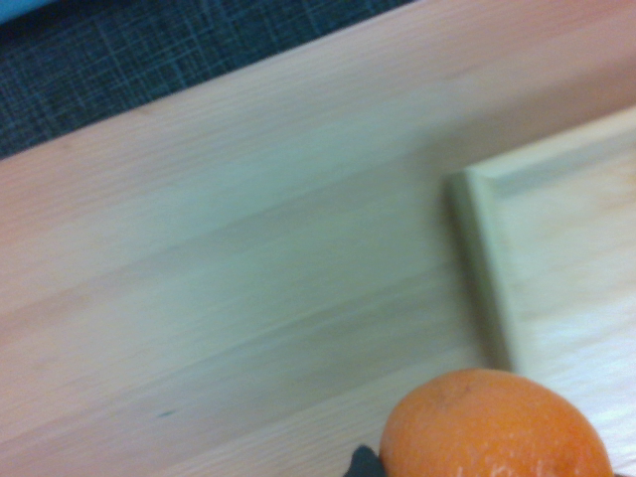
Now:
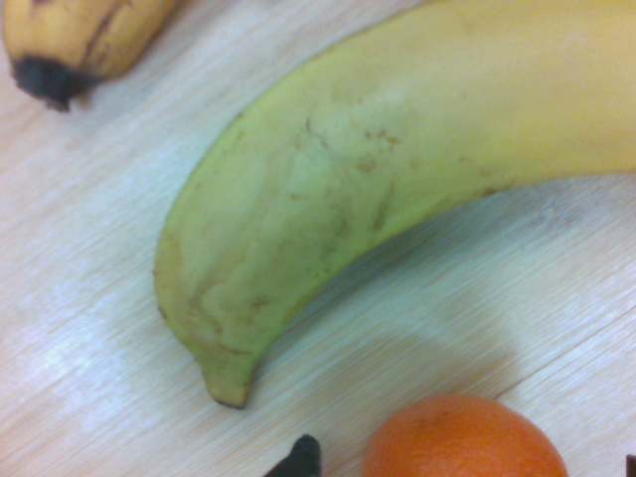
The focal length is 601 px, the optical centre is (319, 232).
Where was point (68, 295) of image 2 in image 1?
out of view
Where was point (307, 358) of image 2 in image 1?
out of view
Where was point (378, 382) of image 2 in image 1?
out of view
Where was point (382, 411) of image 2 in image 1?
out of view
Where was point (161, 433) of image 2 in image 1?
out of view
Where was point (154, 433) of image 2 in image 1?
out of view
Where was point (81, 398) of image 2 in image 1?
out of view
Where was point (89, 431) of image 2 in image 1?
out of view
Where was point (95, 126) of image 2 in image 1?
out of view
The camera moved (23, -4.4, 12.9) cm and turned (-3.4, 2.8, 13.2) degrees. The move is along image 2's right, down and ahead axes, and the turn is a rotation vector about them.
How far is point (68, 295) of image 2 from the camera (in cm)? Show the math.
In image 1: out of view, so can't triangulate
Estimated depth ≈ 17.3 cm
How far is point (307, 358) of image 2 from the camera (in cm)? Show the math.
In image 1: out of view, so can't triangulate
Estimated depth ≈ 18.2 cm
